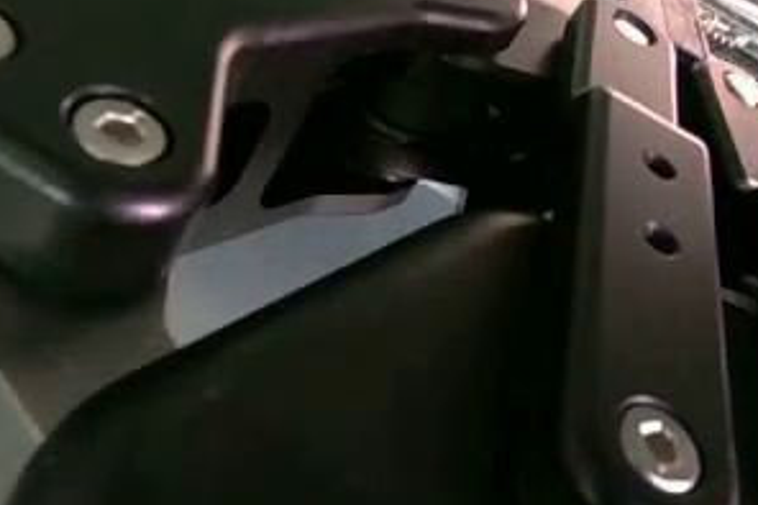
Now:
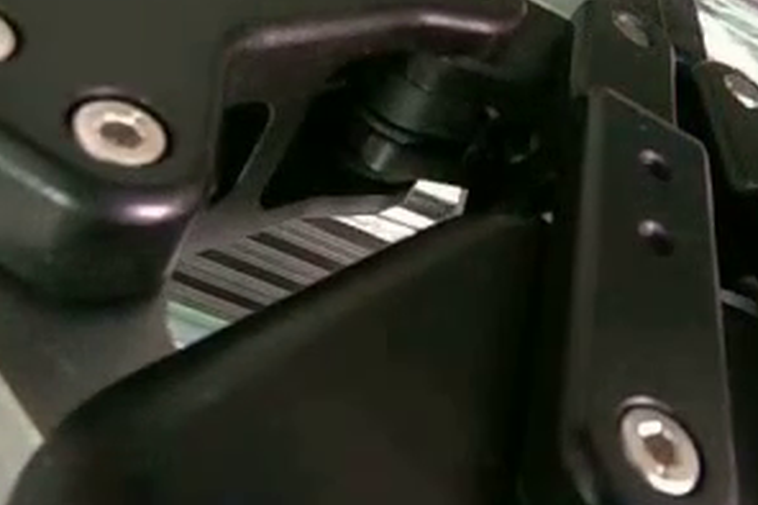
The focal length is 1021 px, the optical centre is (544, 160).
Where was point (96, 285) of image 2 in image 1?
on the gripper
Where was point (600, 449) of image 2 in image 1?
on the gripper
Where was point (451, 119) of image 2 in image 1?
moved
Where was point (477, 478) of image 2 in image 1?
on the gripper
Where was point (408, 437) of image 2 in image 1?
on the gripper
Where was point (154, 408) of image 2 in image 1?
on the gripper
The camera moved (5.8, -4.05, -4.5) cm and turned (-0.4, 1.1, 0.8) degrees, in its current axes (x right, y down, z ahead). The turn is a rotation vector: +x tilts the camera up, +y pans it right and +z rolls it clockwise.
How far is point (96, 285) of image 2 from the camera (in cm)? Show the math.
Same point in image 1: it moves with the camera, so can't triangulate
Depth by eye ≈ 7.4 cm
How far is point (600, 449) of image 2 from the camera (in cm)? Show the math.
Same point in image 1: it moves with the camera, so can't triangulate
Depth by eye ≈ 6.6 cm
